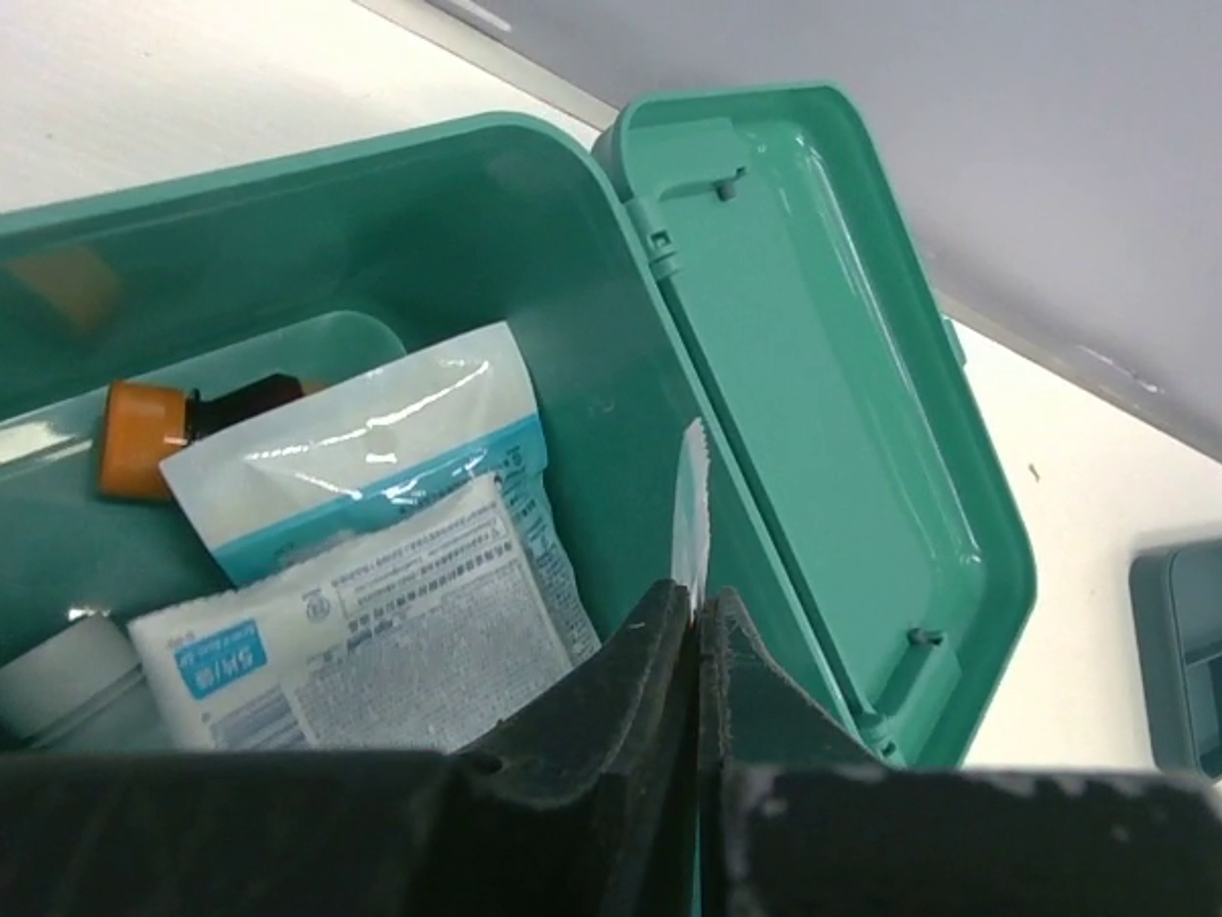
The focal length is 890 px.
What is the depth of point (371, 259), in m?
0.24
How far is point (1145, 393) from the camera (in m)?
0.61
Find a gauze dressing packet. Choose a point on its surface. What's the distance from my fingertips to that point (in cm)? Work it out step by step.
Where the fingertips would meet: pixel (701, 596), depth ≈ 14.9 cm
Gauze dressing packet: pixel (385, 649), depth ≈ 19.9 cm
Ahead = object depth - fingertip depth = 19.9 - 14.9 = 5.0 cm
Right of the fingertips ≈ -7.3 cm
Down from the fingertips ≈ 1.8 cm
Straight-line distance = √(ahead² + right² + down²) = √(5.0² + (-7.3)² + 1.8²) = 9.0 cm
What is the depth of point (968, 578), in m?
0.36
